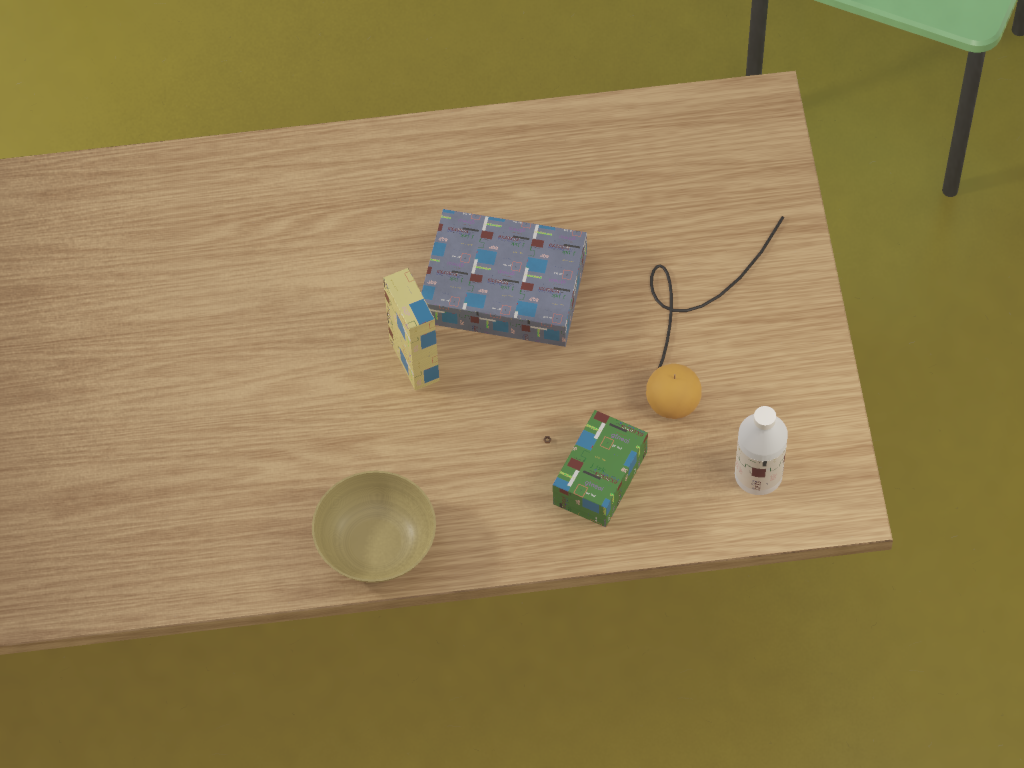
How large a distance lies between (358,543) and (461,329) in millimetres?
376

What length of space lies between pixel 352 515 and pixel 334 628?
29.19 inches

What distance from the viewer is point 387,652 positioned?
4916 mm

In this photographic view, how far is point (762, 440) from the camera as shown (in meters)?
4.134

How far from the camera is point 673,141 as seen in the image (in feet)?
14.921

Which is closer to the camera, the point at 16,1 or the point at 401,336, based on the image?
the point at 401,336

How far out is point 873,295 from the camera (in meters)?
5.236

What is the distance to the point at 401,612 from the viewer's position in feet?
16.243

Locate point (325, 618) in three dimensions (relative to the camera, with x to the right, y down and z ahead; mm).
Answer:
(-306, 385, 4948)

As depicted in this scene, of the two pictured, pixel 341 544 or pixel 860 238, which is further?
pixel 860 238

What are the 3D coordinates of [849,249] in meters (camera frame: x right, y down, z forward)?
(0.591, -0.236, 5.283)

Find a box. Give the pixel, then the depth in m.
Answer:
[411,328], 4.192 m

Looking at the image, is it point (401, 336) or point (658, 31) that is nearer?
point (401, 336)

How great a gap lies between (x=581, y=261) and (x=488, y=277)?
0.140 metres

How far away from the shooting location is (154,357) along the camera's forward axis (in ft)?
14.361

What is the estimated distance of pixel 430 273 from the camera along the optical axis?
437.2 centimetres

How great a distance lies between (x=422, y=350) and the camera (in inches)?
167.54

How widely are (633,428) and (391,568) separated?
0.392 metres
